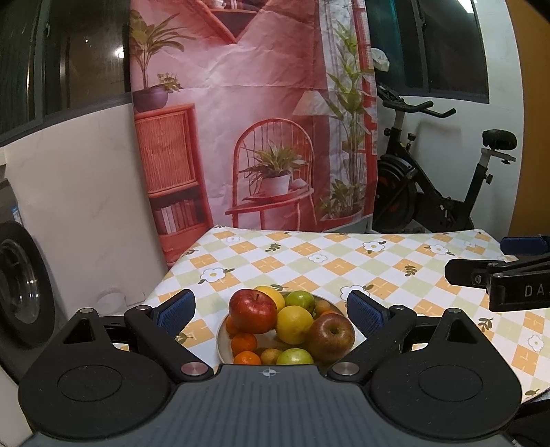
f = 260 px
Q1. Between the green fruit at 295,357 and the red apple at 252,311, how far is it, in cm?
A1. 8.2cm

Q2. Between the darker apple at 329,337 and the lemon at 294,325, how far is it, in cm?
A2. 5.6cm

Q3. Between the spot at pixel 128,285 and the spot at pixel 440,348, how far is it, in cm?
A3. 136.3cm

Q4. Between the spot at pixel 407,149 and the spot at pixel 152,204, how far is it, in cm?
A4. 138.5cm

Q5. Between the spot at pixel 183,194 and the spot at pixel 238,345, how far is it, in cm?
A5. 69.0cm

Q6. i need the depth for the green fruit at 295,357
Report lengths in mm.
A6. 282mm

